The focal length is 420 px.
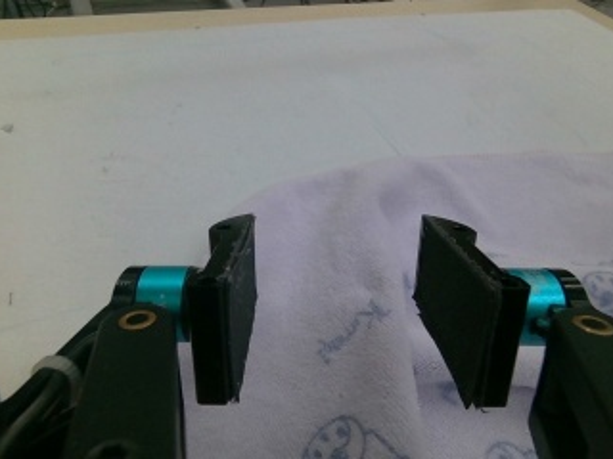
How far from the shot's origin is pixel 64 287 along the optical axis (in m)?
0.150

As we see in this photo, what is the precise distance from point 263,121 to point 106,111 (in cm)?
8.4

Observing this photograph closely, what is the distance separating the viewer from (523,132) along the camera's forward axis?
0.266 metres

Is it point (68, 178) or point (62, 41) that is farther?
point (62, 41)

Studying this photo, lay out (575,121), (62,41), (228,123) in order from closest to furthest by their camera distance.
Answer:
1. (228,123)
2. (62,41)
3. (575,121)

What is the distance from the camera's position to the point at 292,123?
0.236 meters

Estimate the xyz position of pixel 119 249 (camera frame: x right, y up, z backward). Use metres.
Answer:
(-0.075, -0.008, -0.165)

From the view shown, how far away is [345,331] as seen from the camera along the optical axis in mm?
133

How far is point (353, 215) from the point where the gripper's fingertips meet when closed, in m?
0.065

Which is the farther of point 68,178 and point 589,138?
point 589,138

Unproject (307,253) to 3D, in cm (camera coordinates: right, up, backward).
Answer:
(0.0, -0.9, -16.5)

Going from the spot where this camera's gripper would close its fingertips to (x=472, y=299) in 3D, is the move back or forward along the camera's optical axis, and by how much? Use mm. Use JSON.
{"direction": "back", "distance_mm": 36}

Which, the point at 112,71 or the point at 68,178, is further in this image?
the point at 112,71

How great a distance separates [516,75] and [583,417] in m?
0.324

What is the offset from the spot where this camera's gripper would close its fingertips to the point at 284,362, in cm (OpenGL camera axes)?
(-1.4, -3.4, -1.7)

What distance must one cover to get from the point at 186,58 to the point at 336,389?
0.758ft

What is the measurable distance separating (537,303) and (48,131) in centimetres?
22.2

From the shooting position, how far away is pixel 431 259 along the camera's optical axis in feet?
0.316

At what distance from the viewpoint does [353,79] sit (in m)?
0.279

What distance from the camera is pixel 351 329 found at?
0.435ft

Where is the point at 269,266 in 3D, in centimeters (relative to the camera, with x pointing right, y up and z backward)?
(-1.5, -1.5, -16.2)

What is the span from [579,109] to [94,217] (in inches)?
12.58

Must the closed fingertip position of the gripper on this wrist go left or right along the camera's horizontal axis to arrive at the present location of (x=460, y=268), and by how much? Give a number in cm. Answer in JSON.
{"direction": "right", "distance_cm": 2.4}

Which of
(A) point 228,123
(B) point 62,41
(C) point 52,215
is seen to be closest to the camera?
(C) point 52,215

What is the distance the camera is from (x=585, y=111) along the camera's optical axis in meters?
0.297

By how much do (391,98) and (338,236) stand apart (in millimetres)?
141

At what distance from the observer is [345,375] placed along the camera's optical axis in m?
0.121
